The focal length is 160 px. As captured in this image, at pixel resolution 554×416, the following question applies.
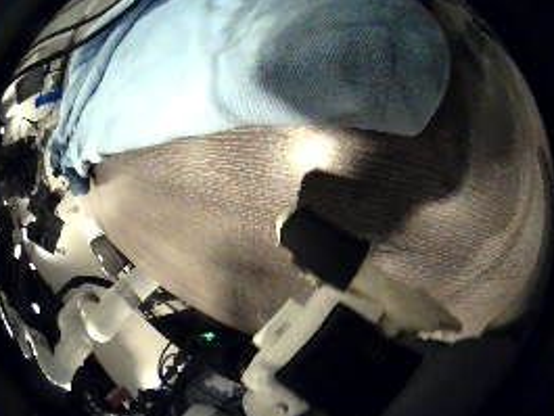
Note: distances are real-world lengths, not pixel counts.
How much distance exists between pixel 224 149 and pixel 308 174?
0.04 m

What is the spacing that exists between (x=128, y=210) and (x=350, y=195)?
241 millimetres

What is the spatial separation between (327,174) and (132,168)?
16.9cm

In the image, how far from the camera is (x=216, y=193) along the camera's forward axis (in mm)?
92

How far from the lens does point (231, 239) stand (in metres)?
0.11

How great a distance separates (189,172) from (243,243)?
0.06 m

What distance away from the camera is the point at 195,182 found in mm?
95

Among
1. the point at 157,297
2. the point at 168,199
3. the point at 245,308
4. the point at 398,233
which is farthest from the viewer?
the point at 157,297

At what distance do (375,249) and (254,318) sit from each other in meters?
0.16

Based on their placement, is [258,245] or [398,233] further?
[258,245]

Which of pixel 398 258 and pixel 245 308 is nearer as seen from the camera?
pixel 398 258

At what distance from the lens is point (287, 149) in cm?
6.9

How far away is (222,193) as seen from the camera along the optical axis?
0.09m

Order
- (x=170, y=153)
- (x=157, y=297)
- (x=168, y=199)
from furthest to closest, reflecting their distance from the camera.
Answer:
(x=157, y=297)
(x=168, y=199)
(x=170, y=153)

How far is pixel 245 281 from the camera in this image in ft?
0.41

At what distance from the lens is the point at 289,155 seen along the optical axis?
70 millimetres

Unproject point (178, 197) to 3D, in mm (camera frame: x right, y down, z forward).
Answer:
(-74, -8, 106)

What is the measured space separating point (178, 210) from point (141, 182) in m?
0.06

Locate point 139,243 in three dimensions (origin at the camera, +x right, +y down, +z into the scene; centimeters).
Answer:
(-21.2, 5.5, 18.7)

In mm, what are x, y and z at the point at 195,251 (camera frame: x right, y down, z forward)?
(-75, 41, 131)

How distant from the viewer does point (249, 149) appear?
74 mm

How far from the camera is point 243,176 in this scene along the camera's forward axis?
0.268ft

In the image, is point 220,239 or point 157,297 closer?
point 220,239
